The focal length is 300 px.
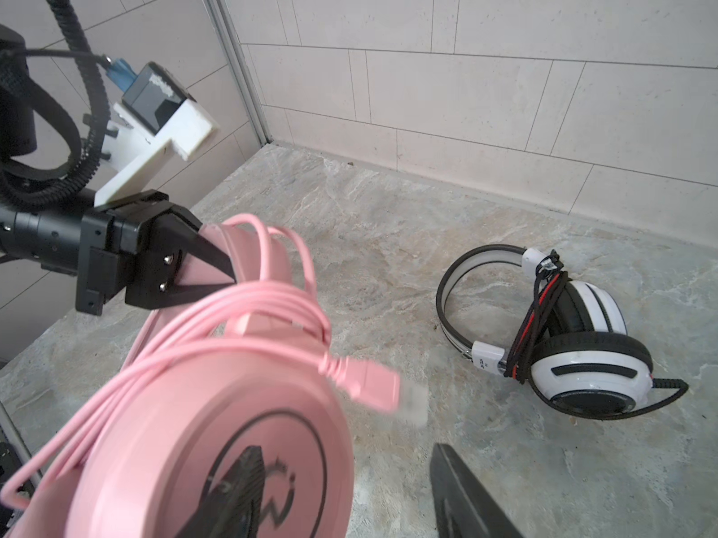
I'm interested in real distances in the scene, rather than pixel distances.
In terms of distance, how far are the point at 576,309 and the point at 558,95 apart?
306 mm

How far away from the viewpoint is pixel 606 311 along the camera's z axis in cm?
31.5

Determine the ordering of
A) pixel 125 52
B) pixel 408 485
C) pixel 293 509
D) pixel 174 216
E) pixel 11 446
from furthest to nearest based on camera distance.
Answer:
1. pixel 125 52
2. pixel 11 446
3. pixel 408 485
4. pixel 174 216
5. pixel 293 509

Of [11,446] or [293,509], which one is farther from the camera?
[11,446]

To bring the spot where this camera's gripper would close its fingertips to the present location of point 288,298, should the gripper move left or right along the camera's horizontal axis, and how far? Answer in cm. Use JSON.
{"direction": "left", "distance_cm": 2.6}

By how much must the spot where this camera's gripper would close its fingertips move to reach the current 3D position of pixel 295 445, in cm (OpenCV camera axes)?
(-1.9, 0.6, 1.9)

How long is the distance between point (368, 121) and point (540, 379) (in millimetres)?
547

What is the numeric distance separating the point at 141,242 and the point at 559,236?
0.551 meters

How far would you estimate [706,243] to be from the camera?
0.472 meters

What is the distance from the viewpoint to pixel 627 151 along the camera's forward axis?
0.457 metres

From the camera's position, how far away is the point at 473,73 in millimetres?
498

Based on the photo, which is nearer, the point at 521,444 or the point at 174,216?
the point at 174,216

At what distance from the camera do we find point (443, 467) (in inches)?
3.12

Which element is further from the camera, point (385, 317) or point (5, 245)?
point (385, 317)

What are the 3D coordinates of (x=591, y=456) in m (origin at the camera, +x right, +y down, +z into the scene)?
(0.242, 0.184, 0.317)

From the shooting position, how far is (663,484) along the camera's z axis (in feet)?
0.976

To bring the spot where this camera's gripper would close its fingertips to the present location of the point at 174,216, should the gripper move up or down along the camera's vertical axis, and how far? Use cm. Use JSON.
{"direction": "up", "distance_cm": 9.2}

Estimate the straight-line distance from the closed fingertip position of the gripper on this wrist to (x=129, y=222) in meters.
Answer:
0.184

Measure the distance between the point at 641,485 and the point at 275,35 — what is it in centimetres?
85.9

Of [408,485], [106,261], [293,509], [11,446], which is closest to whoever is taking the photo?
[293,509]

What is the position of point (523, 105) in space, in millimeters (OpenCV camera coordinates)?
(247, -230, 489)

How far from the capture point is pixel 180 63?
0.644 metres

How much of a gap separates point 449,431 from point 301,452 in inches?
11.35

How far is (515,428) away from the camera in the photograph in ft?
1.116

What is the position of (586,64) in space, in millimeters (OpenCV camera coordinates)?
(291, -244, 423)

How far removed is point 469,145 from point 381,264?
0.874ft

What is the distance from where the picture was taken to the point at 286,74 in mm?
692
